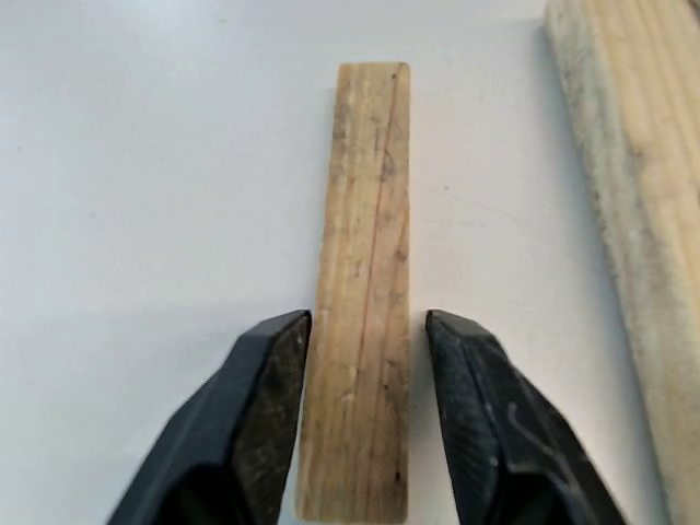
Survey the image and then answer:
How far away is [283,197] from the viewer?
11.9cm

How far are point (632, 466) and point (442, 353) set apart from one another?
0.209 ft

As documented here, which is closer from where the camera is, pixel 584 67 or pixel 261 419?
pixel 261 419

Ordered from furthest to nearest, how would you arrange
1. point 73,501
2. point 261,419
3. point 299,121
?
1. point 299,121
2. point 73,501
3. point 261,419

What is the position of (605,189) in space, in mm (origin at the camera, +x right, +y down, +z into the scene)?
(76, -31, 103)

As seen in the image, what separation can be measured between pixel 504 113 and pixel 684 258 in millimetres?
75

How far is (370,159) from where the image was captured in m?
0.107

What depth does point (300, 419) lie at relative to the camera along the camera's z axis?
92mm

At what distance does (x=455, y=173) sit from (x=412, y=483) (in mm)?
102

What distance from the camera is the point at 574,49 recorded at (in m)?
0.113

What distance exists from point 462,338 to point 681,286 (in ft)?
0.197

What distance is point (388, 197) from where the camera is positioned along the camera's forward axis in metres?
0.103

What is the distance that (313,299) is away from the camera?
0.110 meters

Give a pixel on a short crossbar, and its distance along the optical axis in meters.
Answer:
(366,273), 0.097 meters

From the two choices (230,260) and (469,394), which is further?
(230,260)

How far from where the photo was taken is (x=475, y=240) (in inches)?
4.38

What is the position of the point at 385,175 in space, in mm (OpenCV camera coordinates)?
(8, -36, 105)

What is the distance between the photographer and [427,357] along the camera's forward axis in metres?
0.105
